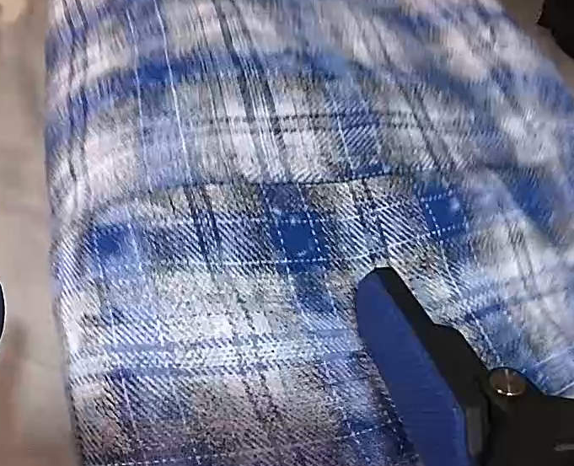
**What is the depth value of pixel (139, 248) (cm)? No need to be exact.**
11

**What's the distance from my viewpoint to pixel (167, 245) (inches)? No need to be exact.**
4

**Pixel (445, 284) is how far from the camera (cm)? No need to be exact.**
13

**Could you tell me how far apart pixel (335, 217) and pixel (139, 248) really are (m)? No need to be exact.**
0.05

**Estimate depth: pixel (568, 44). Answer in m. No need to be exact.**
0.50

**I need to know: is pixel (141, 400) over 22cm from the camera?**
No

